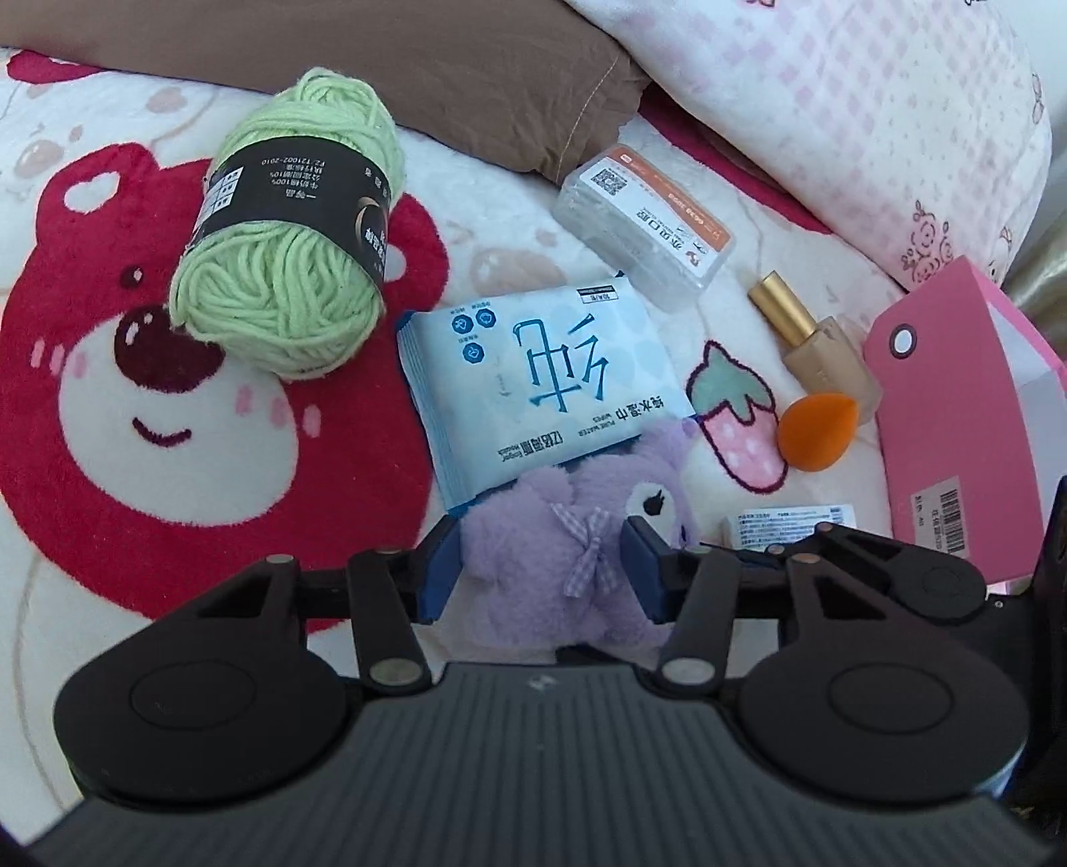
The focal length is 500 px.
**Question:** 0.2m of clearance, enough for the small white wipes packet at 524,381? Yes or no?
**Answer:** Yes

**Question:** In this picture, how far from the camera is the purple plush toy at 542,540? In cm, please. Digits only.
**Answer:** 14.9

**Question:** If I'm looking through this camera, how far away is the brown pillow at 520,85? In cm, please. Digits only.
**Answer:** 23.0

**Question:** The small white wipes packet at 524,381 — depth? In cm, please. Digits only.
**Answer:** 19.4

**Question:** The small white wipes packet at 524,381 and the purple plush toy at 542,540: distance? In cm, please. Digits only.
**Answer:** 6.9

